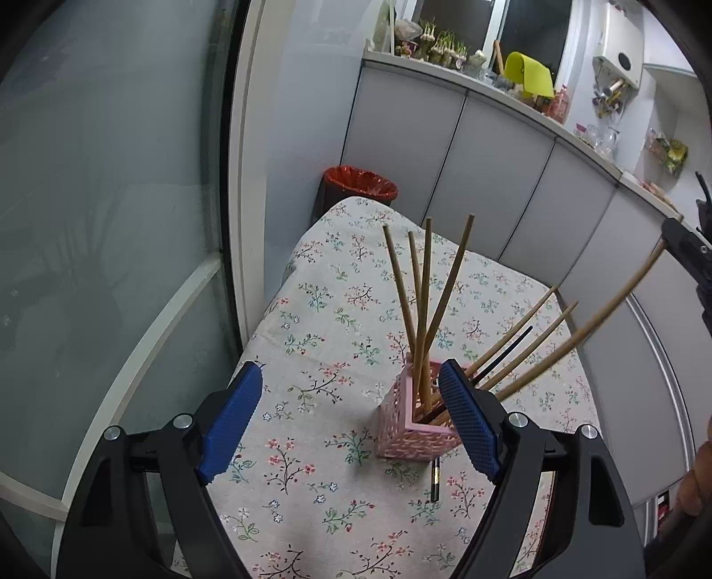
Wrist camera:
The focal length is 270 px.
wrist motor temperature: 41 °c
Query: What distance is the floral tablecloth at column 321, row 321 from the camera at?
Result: Roughly 14.7 inches.
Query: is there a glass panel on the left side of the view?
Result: yes, there's a large frosted-looking glass panel on the left.
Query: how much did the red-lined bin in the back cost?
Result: i can't tell its price from a photo.
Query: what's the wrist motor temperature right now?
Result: 41 °c
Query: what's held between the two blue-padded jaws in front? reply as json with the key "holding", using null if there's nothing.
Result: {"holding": null}
